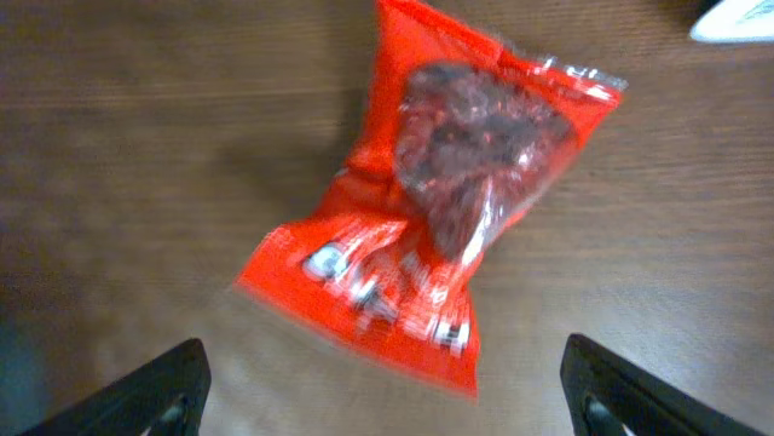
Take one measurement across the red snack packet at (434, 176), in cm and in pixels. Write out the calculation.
Physical size ≈ 14.0 cm
Edges: (351, 347), (500, 43)
Apparent size = √((500 − 351)² + (347 − 43)²) = 339 px
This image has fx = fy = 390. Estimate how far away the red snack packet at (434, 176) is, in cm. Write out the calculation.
Depth = focal length × physical size / apparent size = 390 × 14.0 / 339 = 16.1 cm
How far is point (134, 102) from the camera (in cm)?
21.3
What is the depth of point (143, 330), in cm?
23.6
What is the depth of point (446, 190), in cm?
16.0
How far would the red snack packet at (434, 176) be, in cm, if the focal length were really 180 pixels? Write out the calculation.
Depth = focal length × physical size / apparent size = 180 × 14.0 / 339 = 7.4 cm
